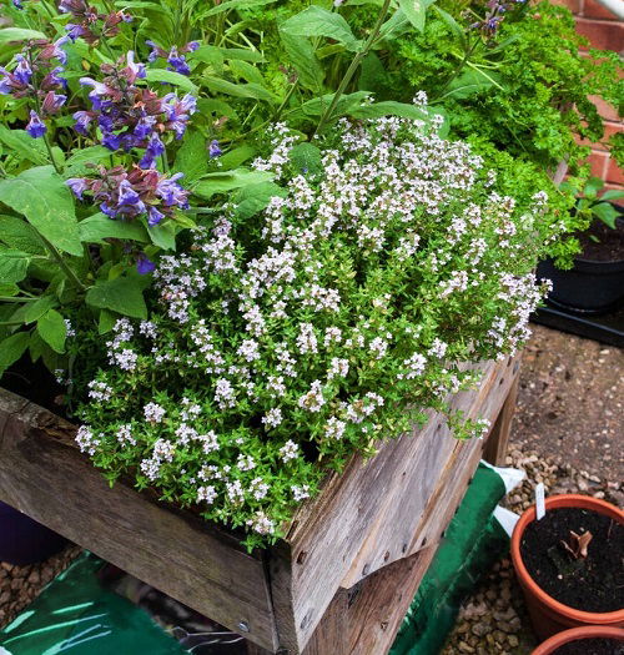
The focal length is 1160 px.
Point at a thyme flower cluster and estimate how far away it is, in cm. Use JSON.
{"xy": [317, 323], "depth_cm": 119.2}
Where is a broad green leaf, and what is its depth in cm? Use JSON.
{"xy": [321, 26], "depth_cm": 125.0}
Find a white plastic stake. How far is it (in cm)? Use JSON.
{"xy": [539, 502], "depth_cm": 179.2}
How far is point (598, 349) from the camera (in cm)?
240.2
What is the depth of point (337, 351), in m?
1.15
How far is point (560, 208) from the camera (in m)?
1.51
